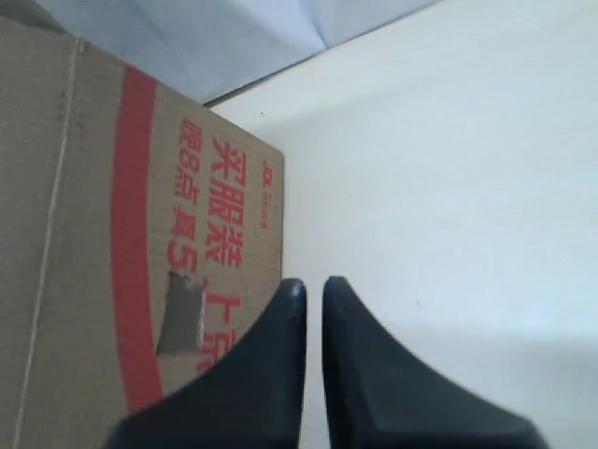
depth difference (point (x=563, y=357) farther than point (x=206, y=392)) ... 0.167 m
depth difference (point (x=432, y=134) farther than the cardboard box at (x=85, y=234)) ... 0.079 m
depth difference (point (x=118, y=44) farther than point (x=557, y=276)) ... 0.116 m
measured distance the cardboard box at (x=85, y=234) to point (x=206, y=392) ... 0.178 m
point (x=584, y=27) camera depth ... 0.258 m
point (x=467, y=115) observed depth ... 0.287 m
